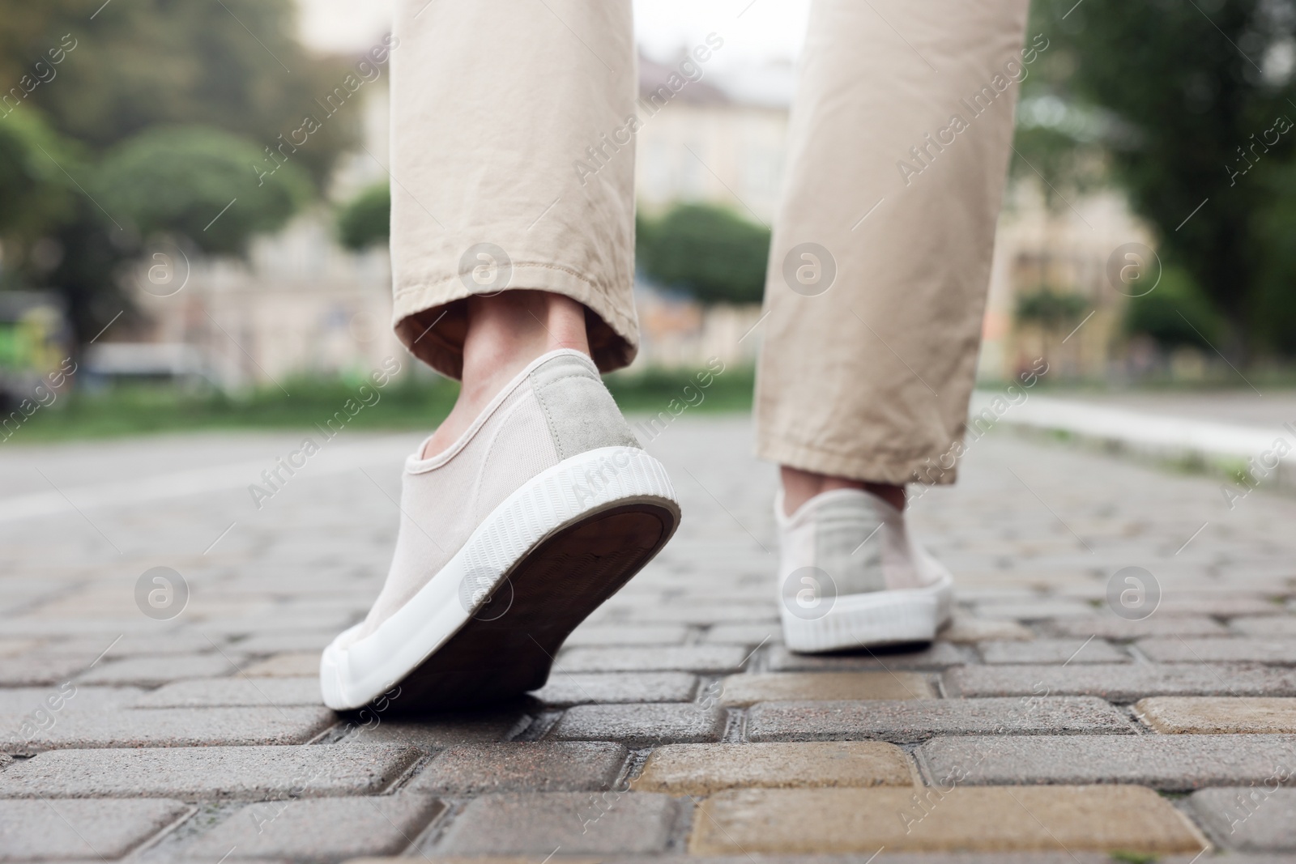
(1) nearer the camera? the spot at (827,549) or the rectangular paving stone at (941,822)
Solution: The rectangular paving stone at (941,822).
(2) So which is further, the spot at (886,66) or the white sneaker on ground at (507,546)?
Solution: The spot at (886,66).
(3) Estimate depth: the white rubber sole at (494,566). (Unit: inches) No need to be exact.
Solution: 31 inches.
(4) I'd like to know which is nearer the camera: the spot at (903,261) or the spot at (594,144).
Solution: The spot at (594,144).
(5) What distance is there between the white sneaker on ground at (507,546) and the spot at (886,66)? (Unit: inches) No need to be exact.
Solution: 15 inches.
